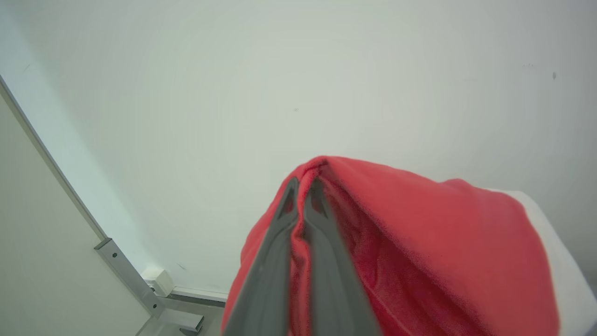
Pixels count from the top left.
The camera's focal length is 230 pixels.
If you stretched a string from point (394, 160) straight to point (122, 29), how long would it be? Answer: Straight line: 57.8 centimeters.
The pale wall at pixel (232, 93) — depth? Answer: Somewhere near 42.1 centimeters.
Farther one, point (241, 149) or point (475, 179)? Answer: My answer is point (241, 149).
